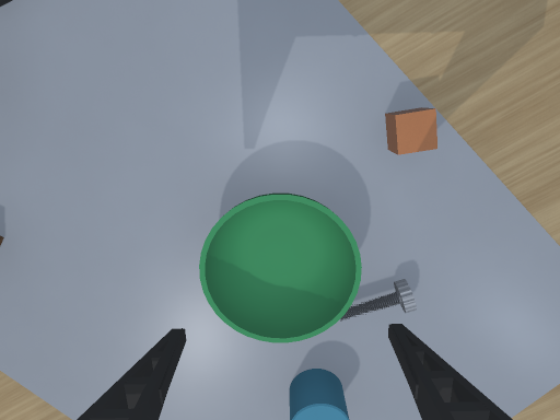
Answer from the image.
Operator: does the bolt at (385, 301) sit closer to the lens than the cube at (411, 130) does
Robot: no
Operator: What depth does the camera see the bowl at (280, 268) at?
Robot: Seen from the camera, the bowl at (280, 268) lies at a depth of 234 mm.
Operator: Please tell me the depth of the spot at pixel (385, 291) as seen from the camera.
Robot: Judging by eye, the spot at pixel (385, 291) is 242 mm from the camera.
